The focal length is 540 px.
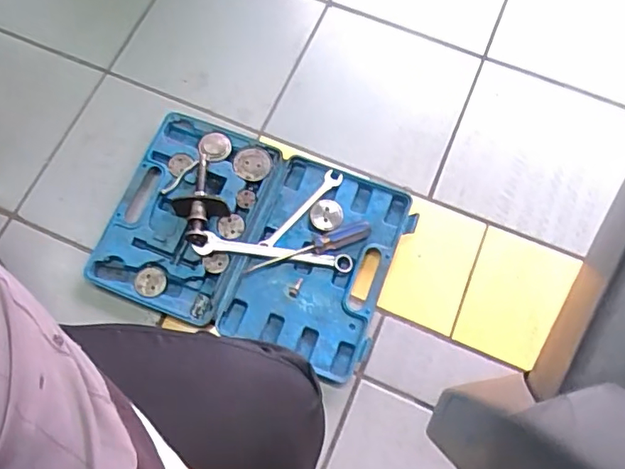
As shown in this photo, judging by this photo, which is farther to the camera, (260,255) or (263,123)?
(263,123)

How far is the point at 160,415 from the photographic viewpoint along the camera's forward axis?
0.303m

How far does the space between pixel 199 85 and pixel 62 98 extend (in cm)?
27.9

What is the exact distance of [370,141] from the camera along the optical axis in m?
1.061

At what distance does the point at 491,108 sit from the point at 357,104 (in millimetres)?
242

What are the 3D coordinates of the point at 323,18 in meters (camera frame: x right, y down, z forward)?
(0.018, -0.372, 0.938)

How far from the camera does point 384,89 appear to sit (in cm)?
107.4

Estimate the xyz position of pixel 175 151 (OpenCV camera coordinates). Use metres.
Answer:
(-0.239, -0.144, 0.931)

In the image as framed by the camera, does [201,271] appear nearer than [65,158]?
Yes

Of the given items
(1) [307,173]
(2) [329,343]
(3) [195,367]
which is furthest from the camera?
(1) [307,173]

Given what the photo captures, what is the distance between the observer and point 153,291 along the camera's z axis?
829 millimetres

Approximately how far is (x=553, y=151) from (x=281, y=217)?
0.476 metres

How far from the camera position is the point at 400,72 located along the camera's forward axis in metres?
1.051

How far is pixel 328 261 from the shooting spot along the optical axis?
2.736ft

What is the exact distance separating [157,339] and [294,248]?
47.7 centimetres

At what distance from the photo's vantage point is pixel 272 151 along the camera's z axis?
2.911 ft

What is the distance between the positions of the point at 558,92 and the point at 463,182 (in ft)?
0.827

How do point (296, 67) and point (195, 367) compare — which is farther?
point (296, 67)

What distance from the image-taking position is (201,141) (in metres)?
0.902

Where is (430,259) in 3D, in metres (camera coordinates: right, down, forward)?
(0.188, 0.039, 0.884)

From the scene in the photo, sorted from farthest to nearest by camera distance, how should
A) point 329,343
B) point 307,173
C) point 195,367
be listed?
1. point 307,173
2. point 329,343
3. point 195,367

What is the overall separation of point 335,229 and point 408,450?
0.334m

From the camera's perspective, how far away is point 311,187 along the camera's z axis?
0.878 m
